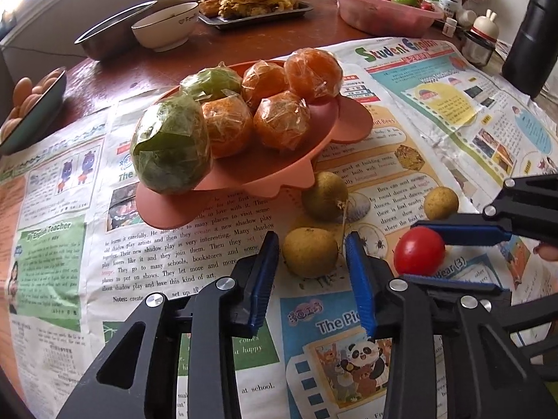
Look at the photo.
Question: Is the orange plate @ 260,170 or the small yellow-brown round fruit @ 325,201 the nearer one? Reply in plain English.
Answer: Between the orange plate @ 260,170 and the small yellow-brown round fruit @ 325,201, the one more in the foreground is the small yellow-brown round fruit.

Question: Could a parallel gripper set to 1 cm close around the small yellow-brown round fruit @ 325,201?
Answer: No

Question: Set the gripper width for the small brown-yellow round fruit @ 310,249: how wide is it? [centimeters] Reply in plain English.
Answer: From the image, the width of the small brown-yellow round fruit @ 310,249 is estimated at 2.7 cm.

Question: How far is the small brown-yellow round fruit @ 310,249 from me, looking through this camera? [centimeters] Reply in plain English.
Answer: The estimated depth of the small brown-yellow round fruit @ 310,249 from the camera is 10.8 cm.

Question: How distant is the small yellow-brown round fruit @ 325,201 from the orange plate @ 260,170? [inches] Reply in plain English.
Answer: A string stretched from the orange plate @ 260,170 to the small yellow-brown round fruit @ 325,201 would measure 2.0 in.

